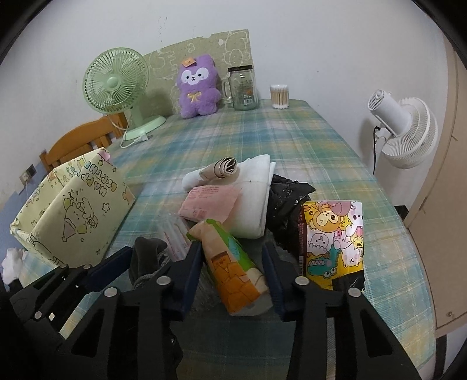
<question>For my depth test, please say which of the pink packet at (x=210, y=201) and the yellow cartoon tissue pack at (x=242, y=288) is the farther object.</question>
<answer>pink packet</answer>
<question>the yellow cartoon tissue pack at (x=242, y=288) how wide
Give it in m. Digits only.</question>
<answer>0.024</answer>
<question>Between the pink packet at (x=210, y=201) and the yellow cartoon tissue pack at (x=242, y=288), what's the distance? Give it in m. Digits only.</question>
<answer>0.097</answer>
